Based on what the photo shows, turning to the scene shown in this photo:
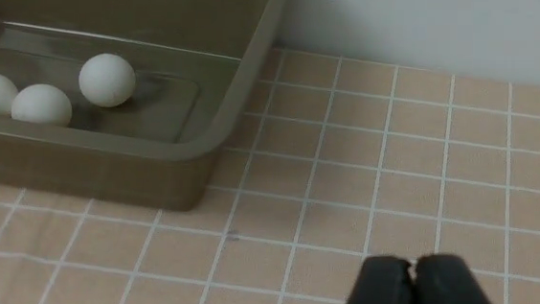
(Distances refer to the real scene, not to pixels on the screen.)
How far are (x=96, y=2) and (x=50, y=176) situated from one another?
18.4cm

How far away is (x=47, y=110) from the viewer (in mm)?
636

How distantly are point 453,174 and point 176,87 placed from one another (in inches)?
9.00

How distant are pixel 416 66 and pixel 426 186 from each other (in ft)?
0.440

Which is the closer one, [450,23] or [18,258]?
[18,258]

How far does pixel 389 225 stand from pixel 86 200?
20.8cm

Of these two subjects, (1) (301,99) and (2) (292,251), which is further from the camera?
(1) (301,99)

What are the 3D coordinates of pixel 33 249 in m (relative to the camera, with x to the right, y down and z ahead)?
(-0.151, 0.062, 0.596)

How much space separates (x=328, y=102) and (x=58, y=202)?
212mm

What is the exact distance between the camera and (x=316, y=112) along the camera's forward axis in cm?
67.7

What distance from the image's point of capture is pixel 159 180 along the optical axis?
0.574 meters

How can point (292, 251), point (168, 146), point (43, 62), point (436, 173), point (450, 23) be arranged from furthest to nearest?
1. point (43, 62)
2. point (450, 23)
3. point (436, 173)
4. point (292, 251)
5. point (168, 146)

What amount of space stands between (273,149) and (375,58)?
13.5 cm

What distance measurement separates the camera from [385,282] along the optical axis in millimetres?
105

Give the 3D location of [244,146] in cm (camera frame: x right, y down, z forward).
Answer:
(-1.9, -0.4, 65.4)

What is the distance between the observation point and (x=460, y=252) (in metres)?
0.580

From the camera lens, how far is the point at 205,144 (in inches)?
20.91

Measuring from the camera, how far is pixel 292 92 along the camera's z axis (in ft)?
2.275

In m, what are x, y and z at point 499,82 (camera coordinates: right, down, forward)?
(0.188, -0.056, 0.698)

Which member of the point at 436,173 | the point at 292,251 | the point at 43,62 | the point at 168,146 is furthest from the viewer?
the point at 43,62

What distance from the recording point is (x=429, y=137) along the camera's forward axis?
655 mm

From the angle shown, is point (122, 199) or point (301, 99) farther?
point (301, 99)

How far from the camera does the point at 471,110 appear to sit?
675mm
